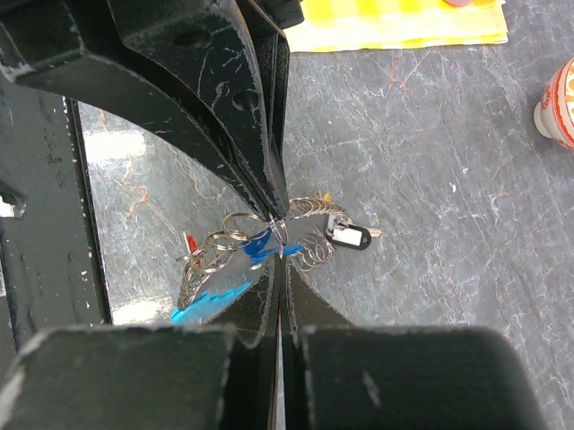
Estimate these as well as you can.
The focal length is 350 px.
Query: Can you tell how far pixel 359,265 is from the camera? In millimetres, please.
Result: 341 mm from the camera.
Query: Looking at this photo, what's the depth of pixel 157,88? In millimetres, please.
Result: I'd estimate 90 mm.
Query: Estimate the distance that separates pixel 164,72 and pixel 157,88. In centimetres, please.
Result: My estimate is 0.5 cm.
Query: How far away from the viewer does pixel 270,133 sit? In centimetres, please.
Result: 14.9 cm, roughly.
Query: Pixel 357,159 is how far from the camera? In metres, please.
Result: Somewhere near 0.348 m.
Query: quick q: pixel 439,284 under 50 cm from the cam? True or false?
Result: True
